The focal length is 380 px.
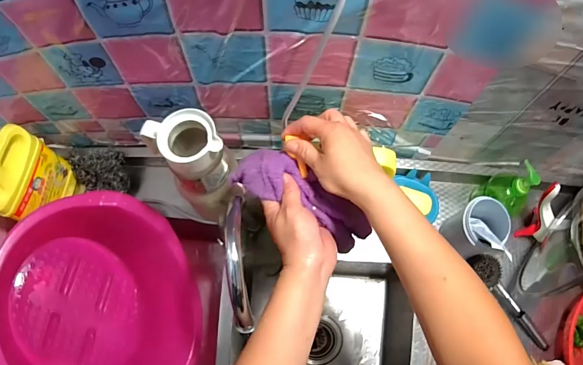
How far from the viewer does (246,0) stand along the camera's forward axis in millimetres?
328

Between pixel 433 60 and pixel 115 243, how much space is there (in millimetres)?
632

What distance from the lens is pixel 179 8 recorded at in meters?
0.335

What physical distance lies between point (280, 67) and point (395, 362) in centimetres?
67.0

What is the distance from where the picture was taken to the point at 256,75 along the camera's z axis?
451 millimetres

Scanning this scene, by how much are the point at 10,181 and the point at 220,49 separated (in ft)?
1.331

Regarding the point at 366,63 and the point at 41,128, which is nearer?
the point at 366,63

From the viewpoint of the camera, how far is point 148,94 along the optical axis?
500 millimetres

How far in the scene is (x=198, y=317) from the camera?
663mm

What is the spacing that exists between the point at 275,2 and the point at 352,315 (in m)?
0.658

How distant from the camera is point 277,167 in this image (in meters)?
0.423

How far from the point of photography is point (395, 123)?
550 mm

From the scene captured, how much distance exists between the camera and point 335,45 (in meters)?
0.389

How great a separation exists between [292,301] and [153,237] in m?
0.371

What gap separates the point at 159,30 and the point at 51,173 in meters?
0.396

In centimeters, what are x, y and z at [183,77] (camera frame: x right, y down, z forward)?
(-13.7, -13.6, 45.5)

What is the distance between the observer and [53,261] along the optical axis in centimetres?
61.6

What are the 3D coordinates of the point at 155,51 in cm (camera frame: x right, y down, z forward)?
(-16.0, -15.7, 40.8)

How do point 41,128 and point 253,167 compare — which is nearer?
point 253,167

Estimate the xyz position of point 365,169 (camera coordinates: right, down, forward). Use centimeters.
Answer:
(7.2, -1.3, 36.8)
